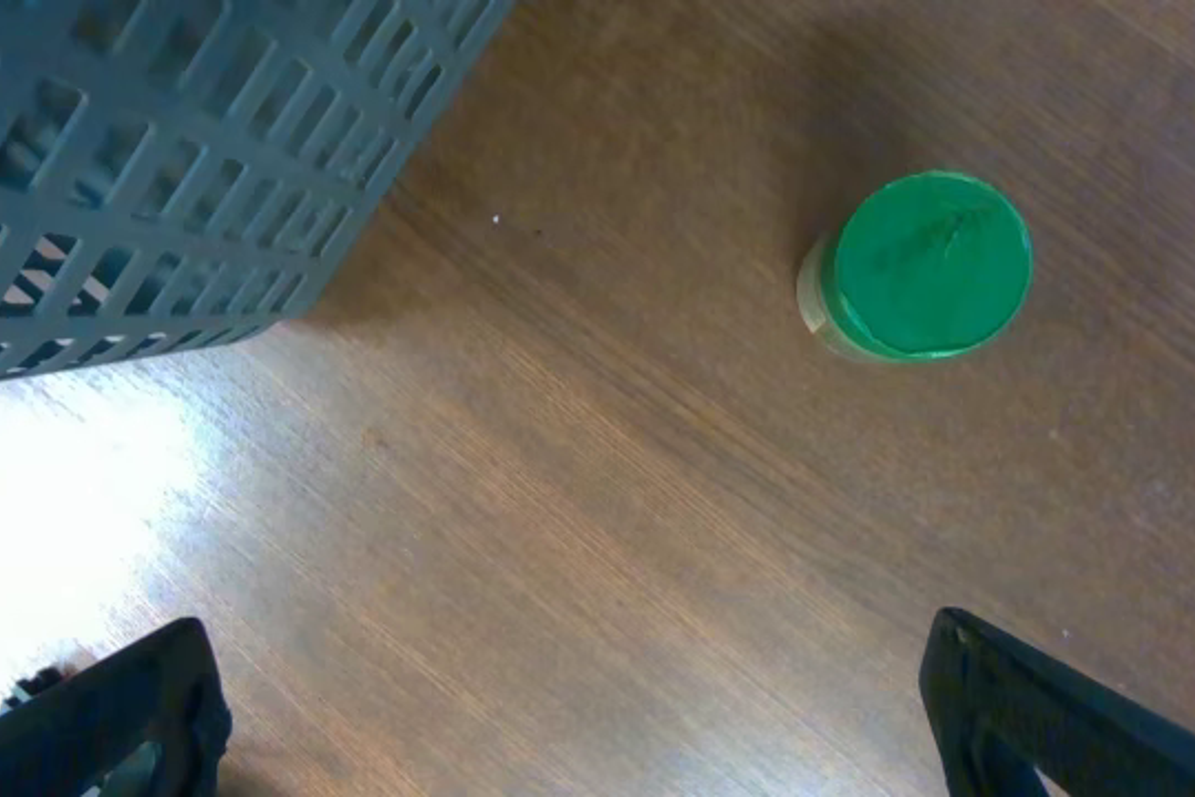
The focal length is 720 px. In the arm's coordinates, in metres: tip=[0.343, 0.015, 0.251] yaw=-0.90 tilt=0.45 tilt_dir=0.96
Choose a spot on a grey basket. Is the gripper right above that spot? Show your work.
Grey basket: at (138, 156)
Going straight down, the gripper lands at: (647, 458)
Gap right in the image ≈ -0.124 m
Gap up in the image ≈ 0.093 m
Image right, in the arm's axes = (cos(yaw), sin(yaw)) = (cos(-0.90), sin(-0.90)) = (0.622, -0.783)
Image up, in the arm's axes = (-sin(yaw), cos(yaw)) = (0.783, 0.622)
Move = gap right × image right + gap up × image up = -0.124 × (0.622, -0.783) + 0.093 × (0.783, 0.622) = (-0.004, 0.155) m
New position = tip + move = (0.343, 0.015) + (-0.004, 0.155) = (0.339, 0.170) m
Length of the move = √((-0.004)² + 0.155²) = 0.155 m
Lined up (within 0.02 m)? 0.155 ≥ 0.02, so no
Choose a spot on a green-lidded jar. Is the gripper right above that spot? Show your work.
Green-lidded jar: at (915, 284)
Going straight down, the gripper lands at: (647, 458)
Gap right in the image ≈ 0.097 m
Gap up in the image ≈ 0.072 m
Image right, in the arm's axes = (cos(yaw), sin(yaw)) = (cos(-0.90), sin(-0.90)) = (0.622, -0.783)
Image up, in the arm's axes = (-sin(yaw), cos(yaw)) = (0.783, 0.622)
Move = gap right × image right + gap up × image up = 0.097 × (0.622, -0.783) + 0.072 × (0.783, 0.622) = (0.117, -0.031) m
New position = tip + move = (0.343, 0.015) + (0.117, -0.031) = (0.460, -0.016) m
Length of the move = √(0.117² + (-0.031)²) = 0.121 m
Lined up (within 0.02 m)? 0.121 ≥ 0.02, so no
